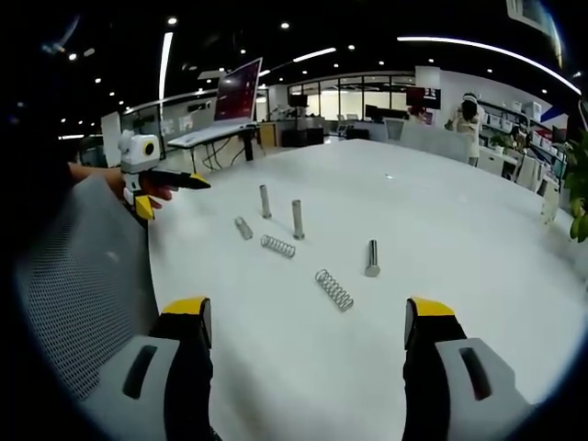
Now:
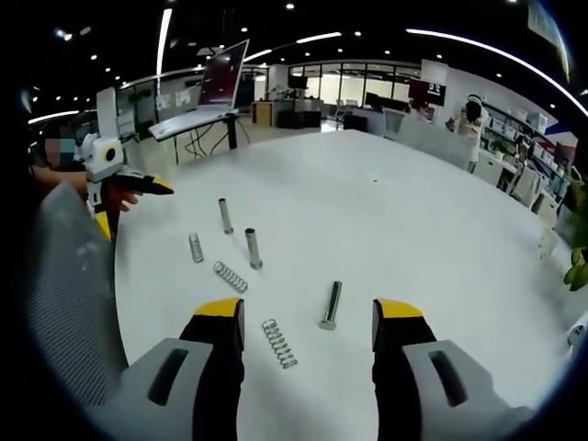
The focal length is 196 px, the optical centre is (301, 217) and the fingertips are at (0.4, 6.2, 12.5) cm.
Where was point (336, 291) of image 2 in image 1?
[373, 247]
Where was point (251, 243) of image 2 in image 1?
[296, 215]
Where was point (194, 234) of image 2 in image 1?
[239, 218]
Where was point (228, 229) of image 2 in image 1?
[266, 214]
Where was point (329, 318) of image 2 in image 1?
[373, 263]
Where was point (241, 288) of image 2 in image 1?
[289, 254]
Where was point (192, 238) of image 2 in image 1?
[238, 221]
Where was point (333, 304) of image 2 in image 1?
[373, 255]
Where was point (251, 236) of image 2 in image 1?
[296, 208]
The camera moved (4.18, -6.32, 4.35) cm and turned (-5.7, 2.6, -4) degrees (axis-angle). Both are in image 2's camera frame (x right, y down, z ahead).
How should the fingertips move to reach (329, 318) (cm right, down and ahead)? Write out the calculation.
Match in image 1: (373, 263)
Lens distortion: too large to triangulate
Depth by eye: about 17.6 cm
Right of the camera: about 2.8 cm
Down from the camera: about 10.2 cm
Offset = (right, down, depth) - fingertips = (2.8, 10.2, 17.6) - (0.4, 6.2, 12.5) = (2.4, 4.0, 5.1) cm
Would the fingertips close on that exact spot? no
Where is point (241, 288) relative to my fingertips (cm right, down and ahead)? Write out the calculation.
Match in image 1: (289, 254)
Lens distortion: too large to triangulate
Depth by eye: about 20.8 cm
Right of the camera: about -7.0 cm
Down from the camera: about 8.3 cm
Offset = (right, down, depth) - fingertips = (-7.0, 8.3, 20.8) - (0.4, 6.2, 12.5) = (-7.4, 2.1, 8.3) cm
Would the fingertips close on that exact spot? no
